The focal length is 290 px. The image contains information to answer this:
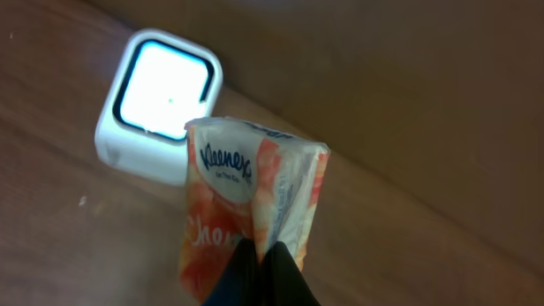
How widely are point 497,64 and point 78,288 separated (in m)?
0.391

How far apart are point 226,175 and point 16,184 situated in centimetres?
27.5

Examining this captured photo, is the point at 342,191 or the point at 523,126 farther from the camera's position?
the point at 342,191

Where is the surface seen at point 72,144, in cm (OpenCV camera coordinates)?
(-20.3, -0.9, 28.6)

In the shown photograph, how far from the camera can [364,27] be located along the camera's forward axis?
9.19 inches

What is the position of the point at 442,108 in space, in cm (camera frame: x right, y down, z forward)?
(15.7, -4.1, 26.6)

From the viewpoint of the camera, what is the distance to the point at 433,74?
0.242 metres

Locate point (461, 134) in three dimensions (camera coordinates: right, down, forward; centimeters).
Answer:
(18.6, -1.8, 28.3)

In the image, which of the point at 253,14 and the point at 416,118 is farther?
the point at 416,118

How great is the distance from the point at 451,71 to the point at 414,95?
39 mm

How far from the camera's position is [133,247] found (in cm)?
27.5

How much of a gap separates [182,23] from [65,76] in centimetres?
14.0

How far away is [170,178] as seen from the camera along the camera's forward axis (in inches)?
11.62

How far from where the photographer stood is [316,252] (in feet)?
1.095

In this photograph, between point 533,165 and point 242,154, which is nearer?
point 242,154

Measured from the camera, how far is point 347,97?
0.303m

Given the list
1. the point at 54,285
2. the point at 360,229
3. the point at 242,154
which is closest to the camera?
the point at 242,154

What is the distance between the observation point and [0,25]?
30.0 cm

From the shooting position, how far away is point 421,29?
0.216 meters

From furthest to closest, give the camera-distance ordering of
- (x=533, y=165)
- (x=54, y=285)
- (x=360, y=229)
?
(x=360, y=229) → (x=533, y=165) → (x=54, y=285)

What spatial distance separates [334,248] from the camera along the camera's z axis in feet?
1.122

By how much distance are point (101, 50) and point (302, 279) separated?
364 mm

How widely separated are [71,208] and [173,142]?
4.72 inches
